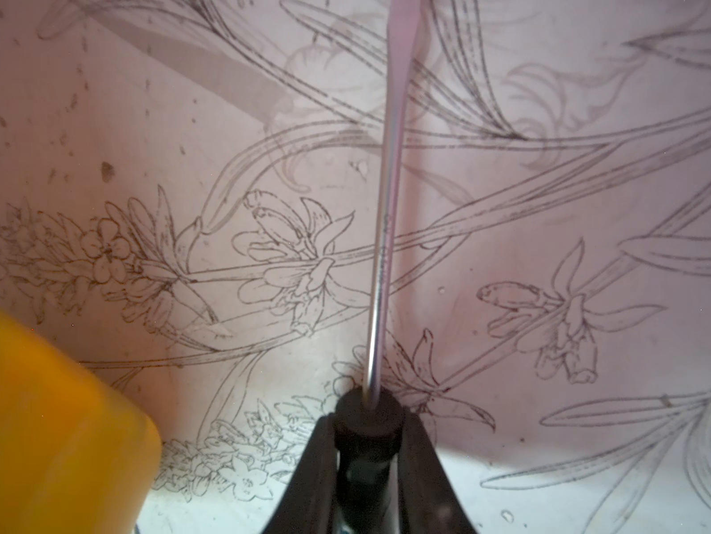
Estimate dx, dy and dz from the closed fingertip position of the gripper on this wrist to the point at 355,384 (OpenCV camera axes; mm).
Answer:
(-4, -12, 6)

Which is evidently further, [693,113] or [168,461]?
[168,461]

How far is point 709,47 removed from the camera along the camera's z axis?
0.064 meters

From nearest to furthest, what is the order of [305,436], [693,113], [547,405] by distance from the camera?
[693,113] < [547,405] < [305,436]

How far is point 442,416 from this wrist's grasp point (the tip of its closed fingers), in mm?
25

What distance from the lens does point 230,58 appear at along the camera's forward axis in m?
0.087

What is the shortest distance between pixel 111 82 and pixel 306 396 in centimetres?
11.4

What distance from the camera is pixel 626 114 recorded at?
0.070m

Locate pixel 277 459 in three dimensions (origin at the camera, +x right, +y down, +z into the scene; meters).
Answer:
(-0.030, 0.068, 0.117)

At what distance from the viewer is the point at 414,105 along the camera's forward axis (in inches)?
3.12

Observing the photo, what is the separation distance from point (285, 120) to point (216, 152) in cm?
2.4

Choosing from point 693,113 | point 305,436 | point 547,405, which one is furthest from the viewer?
point 305,436

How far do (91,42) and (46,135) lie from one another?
3.5 centimetres

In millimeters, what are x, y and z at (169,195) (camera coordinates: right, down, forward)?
(-61, -22, 101)

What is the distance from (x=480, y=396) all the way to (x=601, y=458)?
0.040 meters

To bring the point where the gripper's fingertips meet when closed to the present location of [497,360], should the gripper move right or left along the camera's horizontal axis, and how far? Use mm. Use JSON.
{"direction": "right", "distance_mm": 39}

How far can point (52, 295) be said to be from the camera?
0.400ft

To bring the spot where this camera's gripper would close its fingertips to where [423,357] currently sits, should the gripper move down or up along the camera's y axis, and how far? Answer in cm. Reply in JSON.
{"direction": "up", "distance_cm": 2.2}

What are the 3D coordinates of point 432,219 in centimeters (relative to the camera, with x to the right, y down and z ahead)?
(2.2, -1.3, 8.5)

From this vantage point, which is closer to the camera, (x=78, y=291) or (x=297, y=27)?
(x=297, y=27)

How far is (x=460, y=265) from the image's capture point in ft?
0.282

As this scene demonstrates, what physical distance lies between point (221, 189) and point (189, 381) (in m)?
0.070

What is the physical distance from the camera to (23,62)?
0.333ft

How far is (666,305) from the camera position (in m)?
0.077

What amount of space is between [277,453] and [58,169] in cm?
12.3

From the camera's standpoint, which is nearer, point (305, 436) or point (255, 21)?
point (255, 21)

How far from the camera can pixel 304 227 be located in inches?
3.69
